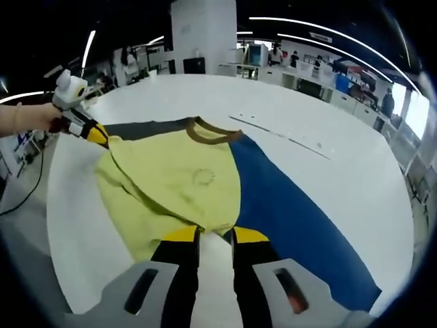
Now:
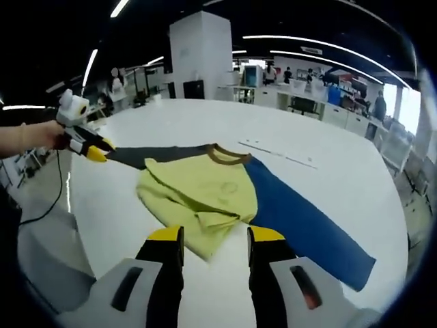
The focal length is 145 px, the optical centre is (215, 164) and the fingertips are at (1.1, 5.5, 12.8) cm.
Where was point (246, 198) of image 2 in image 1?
[226, 192]
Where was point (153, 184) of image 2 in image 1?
[111, 168]
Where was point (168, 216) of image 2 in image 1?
[119, 209]
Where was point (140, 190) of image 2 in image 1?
[96, 176]
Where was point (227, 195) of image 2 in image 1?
[198, 187]
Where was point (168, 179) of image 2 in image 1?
[126, 163]
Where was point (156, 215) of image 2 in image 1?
[107, 207]
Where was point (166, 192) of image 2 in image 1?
[121, 179]
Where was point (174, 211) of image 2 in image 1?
[124, 205]
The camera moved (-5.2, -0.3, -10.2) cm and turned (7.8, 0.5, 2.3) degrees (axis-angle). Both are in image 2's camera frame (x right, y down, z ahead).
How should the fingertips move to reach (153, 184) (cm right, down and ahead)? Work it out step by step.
Same point in image 1: (111, 168)
Lens distortion: too large to triangulate
Estimated depth: about 32.2 cm
Right of the camera: about -14.7 cm
Down from the camera: about 4.7 cm
Offset = (right, down, depth) - fingertips = (-14.7, 4.7, 32.2) - (1.1, 5.5, 12.8) = (-15.8, -0.8, 19.4) cm
Between the fingers? no
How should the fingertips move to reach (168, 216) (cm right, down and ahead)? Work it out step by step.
Same point in image 1: (119, 209)
Lens distortion: too large to triangulate
Estimated depth: about 26.4 cm
Right of the camera: about -9.4 cm
Down from the camera: about 10.3 cm
Offset = (right, down, depth) - fingertips = (-9.4, 10.3, 26.4) - (1.1, 5.5, 12.8) = (-10.5, 4.8, 13.6) cm
Between the fingers? no
